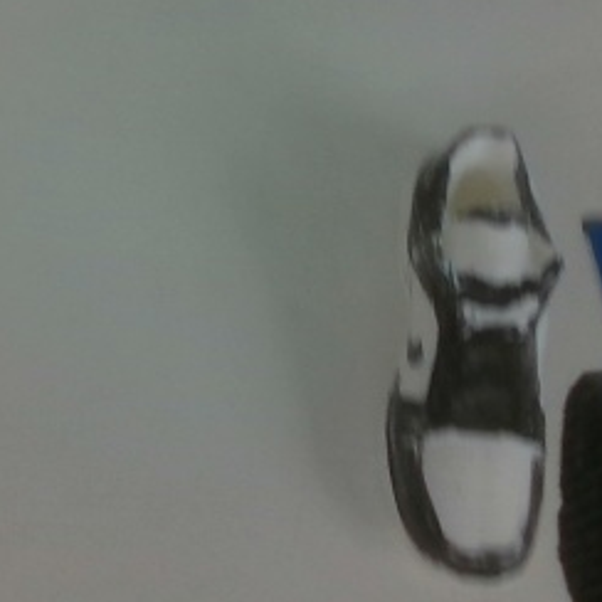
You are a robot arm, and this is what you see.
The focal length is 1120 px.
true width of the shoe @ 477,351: 4.3 cm
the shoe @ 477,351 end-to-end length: 15.2 cm
